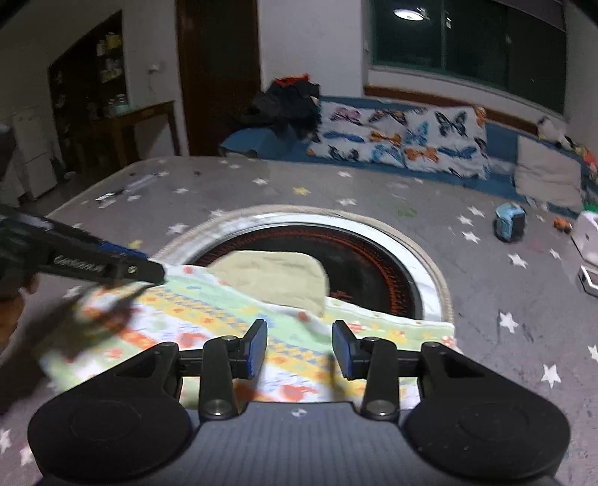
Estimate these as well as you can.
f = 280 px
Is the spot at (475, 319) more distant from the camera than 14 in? No
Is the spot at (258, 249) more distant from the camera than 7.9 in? Yes
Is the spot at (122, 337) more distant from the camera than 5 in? Yes
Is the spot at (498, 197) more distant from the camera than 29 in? No
